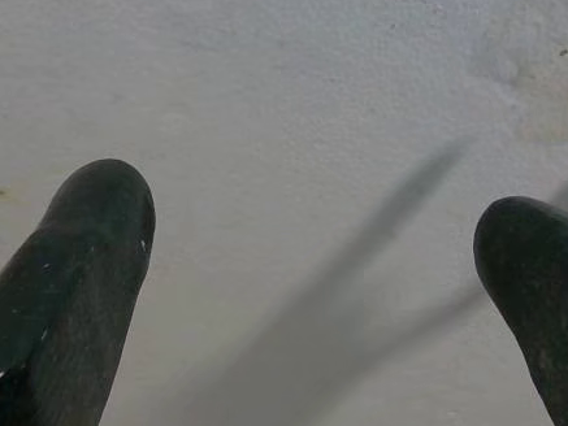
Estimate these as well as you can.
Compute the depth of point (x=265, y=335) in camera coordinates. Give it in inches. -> 16 in.
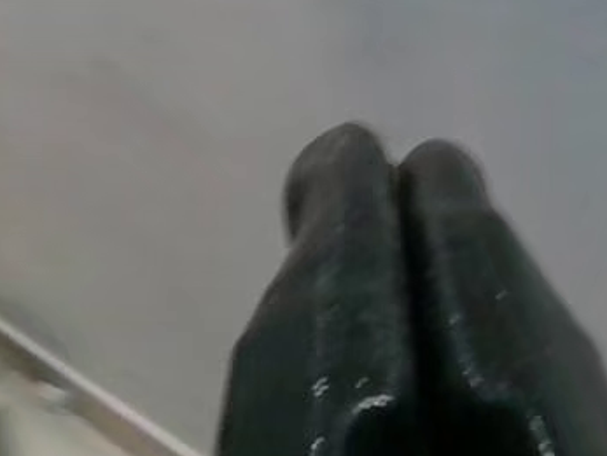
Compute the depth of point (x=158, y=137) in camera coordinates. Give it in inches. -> 33 in.
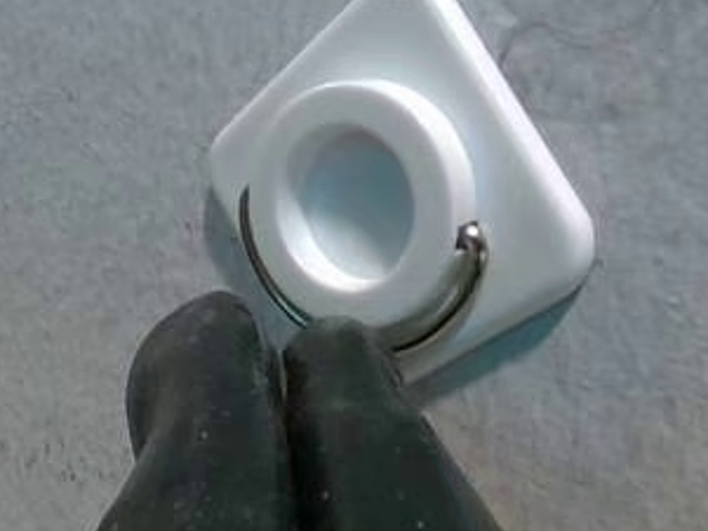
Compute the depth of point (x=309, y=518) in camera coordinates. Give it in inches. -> 3 in.
